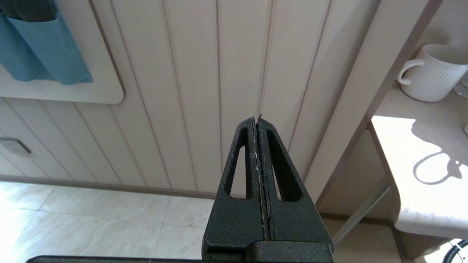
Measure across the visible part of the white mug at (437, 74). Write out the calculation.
Real span ≈ 9.5 cm
Edge pixels: (416, 56), (453, 87)
Span in the image = sqrt((453 - 416)^2 + (87 - 56)^2) = 48 px
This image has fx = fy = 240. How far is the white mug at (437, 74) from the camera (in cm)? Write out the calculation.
Depth = focal length * real span / span in the image = 240 * 9.5 / 48 = 47.5 cm
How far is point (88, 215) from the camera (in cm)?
102.4
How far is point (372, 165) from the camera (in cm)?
80.8
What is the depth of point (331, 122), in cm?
66.5
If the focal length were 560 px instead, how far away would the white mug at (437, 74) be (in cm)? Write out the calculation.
Depth = focal length * real span / span in the image = 560 * 9.5 / 48 = 110.8 cm
